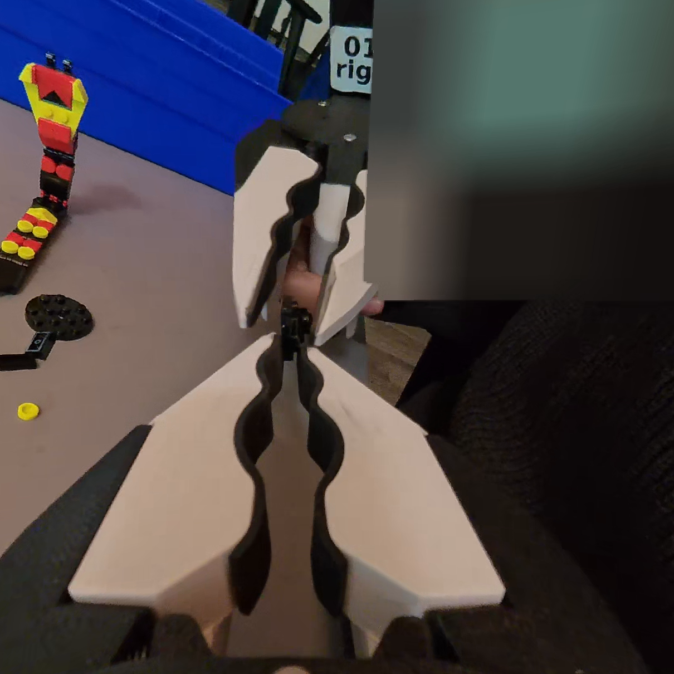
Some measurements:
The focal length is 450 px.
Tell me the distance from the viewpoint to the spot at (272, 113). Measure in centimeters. That's 41.0 centimeters.
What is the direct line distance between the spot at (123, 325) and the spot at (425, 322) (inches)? Around 9.2 inches, point to point.
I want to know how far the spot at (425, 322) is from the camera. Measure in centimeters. The depth is 38.3 centimeters.
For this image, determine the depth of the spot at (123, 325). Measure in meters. 0.255 meters.
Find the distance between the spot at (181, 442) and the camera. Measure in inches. Roughly 3.4 inches from the viewpoint.
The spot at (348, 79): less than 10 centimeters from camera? no
